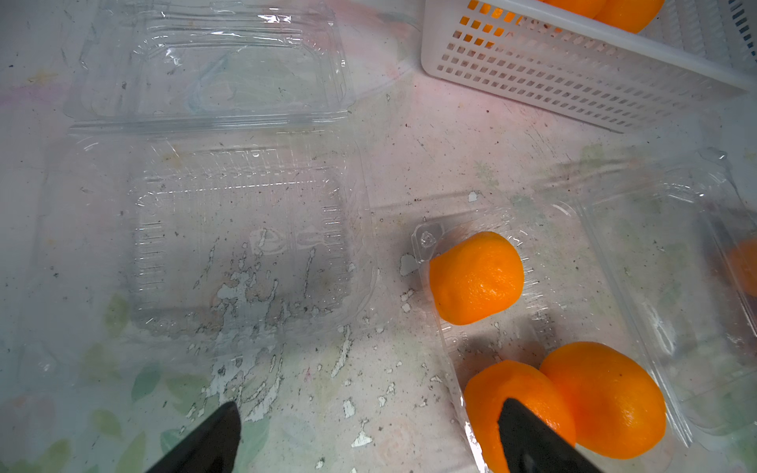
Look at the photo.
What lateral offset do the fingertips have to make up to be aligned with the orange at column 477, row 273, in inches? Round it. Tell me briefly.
Maybe 3 inches right.
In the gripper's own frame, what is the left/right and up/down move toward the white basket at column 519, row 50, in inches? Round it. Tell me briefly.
Shift 5 inches right and 5 inches up.
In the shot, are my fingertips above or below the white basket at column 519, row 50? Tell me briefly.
The fingertips appear below the white basket at column 519, row 50 in the shot.
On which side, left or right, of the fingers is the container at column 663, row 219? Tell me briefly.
For the container at column 663, row 219, it's right.
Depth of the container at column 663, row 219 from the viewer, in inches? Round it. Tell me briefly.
I'd say 12 inches.
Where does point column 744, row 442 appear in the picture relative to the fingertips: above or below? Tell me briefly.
Point column 744, row 442 appears below the fingertips in the picture.
